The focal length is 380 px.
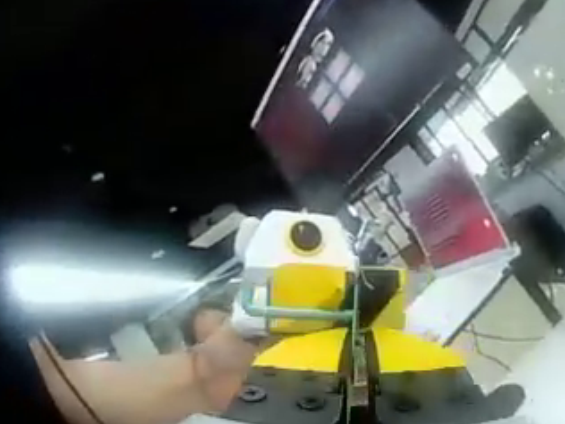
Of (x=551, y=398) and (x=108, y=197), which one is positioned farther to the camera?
(x=108, y=197)

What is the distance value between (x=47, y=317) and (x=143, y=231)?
6.081ft

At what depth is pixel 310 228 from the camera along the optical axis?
256mm

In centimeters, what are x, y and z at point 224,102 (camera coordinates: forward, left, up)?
(338.8, 55.8, 98.7)

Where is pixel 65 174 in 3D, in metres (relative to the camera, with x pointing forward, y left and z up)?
(3.161, 2.079, 0.261)

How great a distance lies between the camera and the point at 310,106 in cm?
83.7

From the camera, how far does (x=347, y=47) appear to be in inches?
26.92

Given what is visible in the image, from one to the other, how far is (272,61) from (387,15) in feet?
9.013

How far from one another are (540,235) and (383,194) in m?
2.387

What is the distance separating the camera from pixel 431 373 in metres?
0.078

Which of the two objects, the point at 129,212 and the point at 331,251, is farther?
the point at 129,212

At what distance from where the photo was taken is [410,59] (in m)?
0.589

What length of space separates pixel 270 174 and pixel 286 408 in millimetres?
5314

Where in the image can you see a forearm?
(143,383)

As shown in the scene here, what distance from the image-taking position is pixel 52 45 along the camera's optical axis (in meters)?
1.937

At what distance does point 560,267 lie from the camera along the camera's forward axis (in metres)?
2.090

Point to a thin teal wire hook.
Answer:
[278, 312]

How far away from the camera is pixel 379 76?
0.654 m
